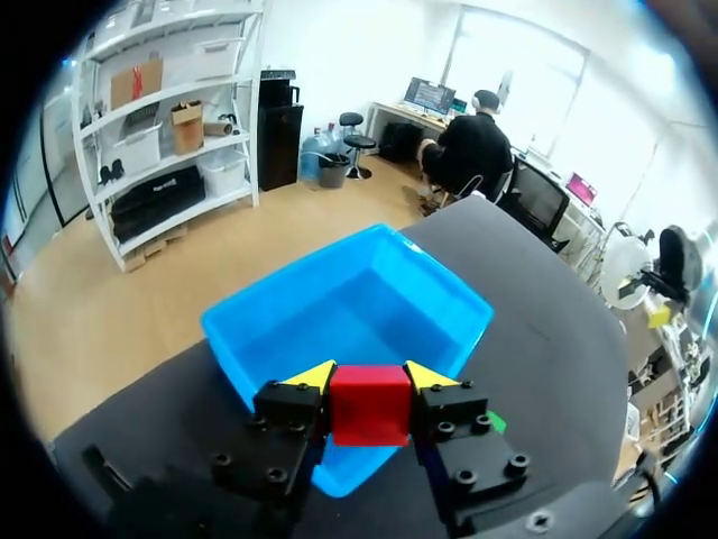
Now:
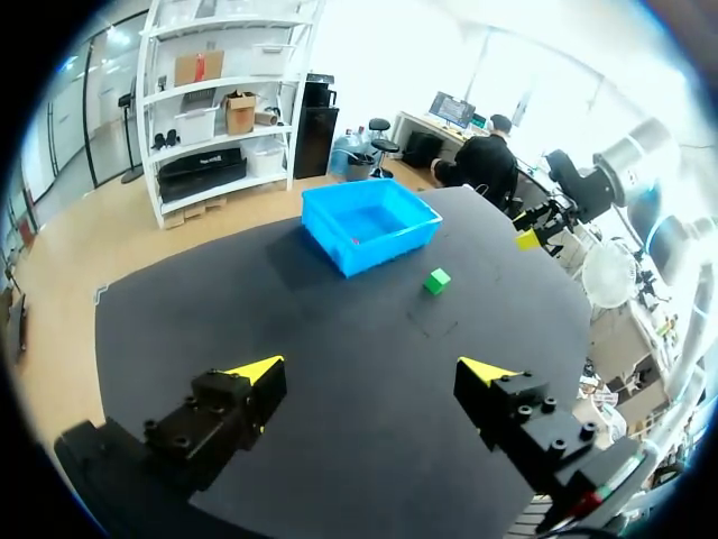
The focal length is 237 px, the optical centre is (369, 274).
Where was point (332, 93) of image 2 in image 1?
[294, 89]
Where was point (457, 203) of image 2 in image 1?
[476, 232]
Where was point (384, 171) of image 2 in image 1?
[361, 170]
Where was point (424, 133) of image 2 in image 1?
[401, 123]
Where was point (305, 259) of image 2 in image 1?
hidden
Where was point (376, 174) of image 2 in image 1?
[352, 176]
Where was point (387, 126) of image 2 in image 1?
[360, 120]
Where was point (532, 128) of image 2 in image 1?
[518, 109]
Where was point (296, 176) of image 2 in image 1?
[263, 189]
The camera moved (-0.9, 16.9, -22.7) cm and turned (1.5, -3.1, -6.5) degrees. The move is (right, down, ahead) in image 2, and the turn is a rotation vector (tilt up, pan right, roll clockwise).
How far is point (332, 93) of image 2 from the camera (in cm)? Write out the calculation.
Match in image 1: (294, 89)
Lens distortion: too large to triangulate
Depth: about 159.8 cm
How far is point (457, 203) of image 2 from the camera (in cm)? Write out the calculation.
Match in image 1: (476, 232)
Lens distortion: too large to triangulate
Depth: about 69.9 cm
